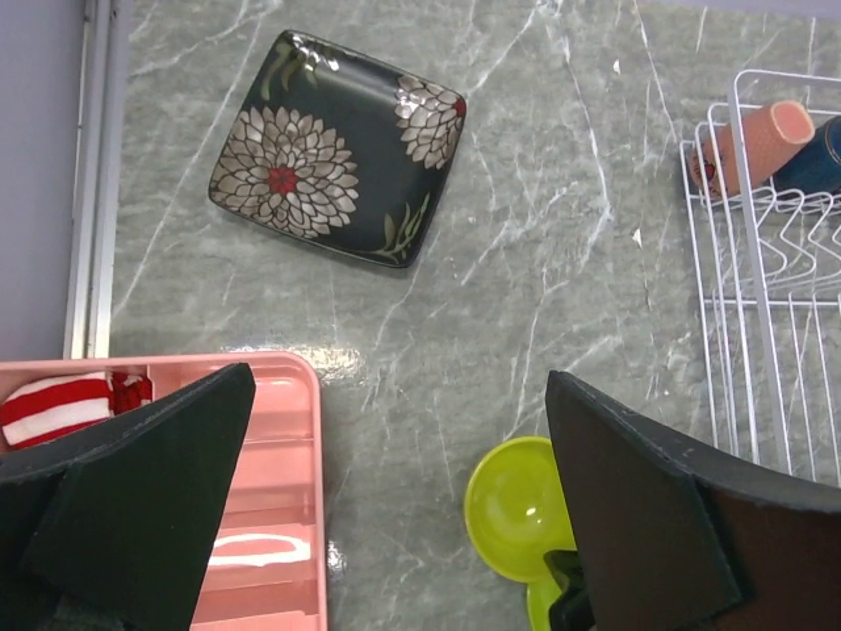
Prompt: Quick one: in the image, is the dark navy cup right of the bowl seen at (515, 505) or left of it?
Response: right

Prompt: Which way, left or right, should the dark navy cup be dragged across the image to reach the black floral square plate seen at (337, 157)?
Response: left

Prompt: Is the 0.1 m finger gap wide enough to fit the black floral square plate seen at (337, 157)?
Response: nope

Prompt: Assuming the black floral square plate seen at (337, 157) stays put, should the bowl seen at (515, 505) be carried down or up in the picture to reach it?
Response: up

